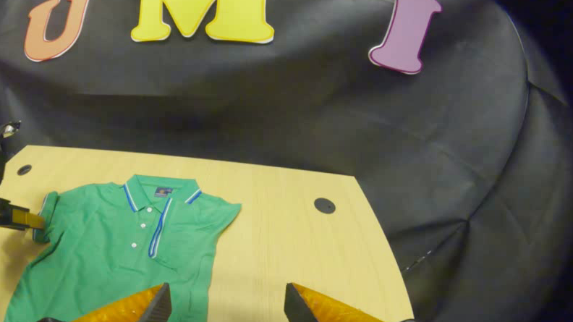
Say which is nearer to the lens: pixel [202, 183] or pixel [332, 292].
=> Pixel [332, 292] is closer.
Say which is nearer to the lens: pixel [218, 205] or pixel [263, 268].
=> Pixel [263, 268] is closer.
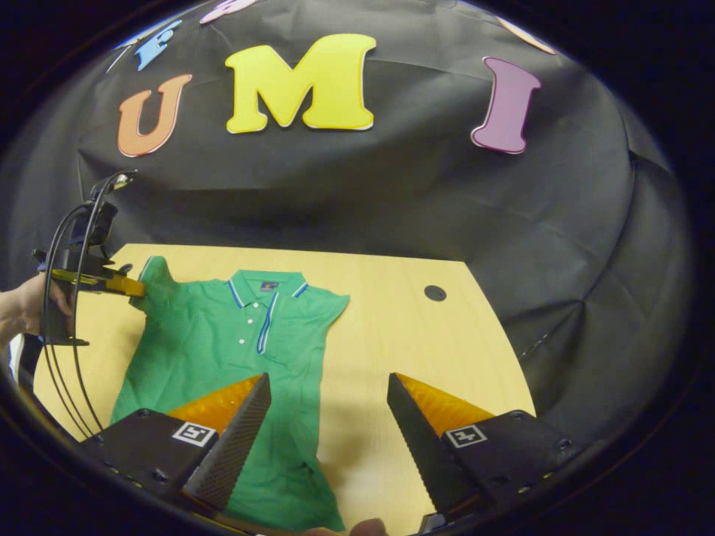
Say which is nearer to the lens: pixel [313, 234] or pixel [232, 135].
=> Pixel [232, 135] is closer.
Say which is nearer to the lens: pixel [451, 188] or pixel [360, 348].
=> Pixel [360, 348] is closer.
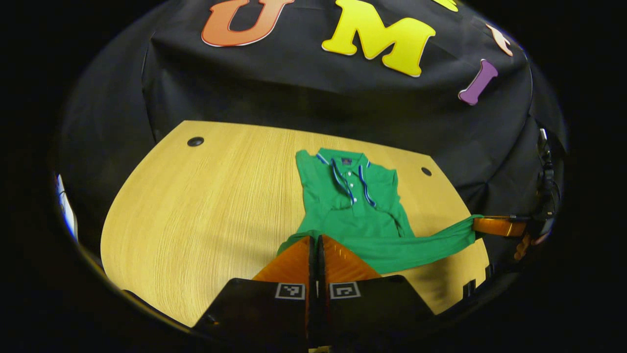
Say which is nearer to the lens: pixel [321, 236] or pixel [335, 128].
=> Pixel [321, 236] is closer.
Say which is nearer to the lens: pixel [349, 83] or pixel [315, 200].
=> Pixel [315, 200] is closer.
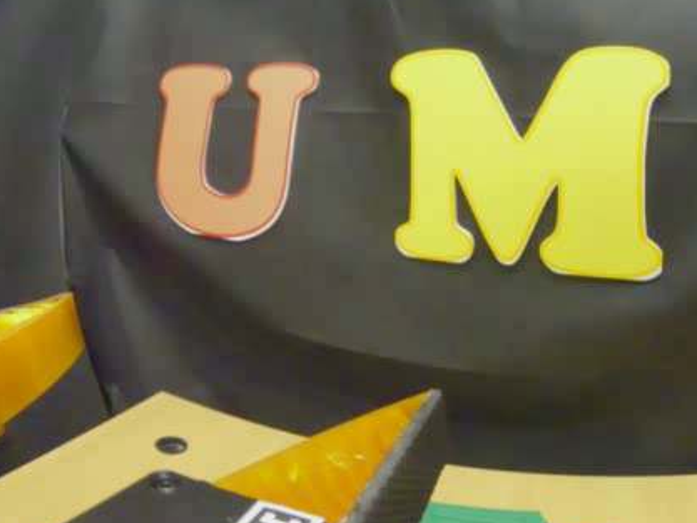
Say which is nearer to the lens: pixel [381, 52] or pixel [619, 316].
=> Pixel [619, 316] is closer.
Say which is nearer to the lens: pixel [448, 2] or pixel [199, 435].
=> Pixel [448, 2] is closer.
